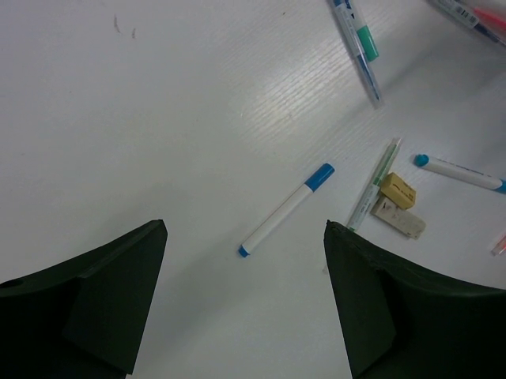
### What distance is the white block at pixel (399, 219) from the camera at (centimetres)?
Approx. 30.7 cm

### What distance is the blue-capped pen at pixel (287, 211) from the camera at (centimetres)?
Approx. 30.3 cm

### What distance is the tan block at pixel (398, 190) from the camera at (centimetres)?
Approx. 29.4 cm

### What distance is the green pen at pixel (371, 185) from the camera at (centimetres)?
Approx. 30.8 cm

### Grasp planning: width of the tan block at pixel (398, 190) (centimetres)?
Approx. 2.3 cm

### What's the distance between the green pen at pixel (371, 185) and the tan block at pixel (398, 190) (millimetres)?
Approx. 25 mm

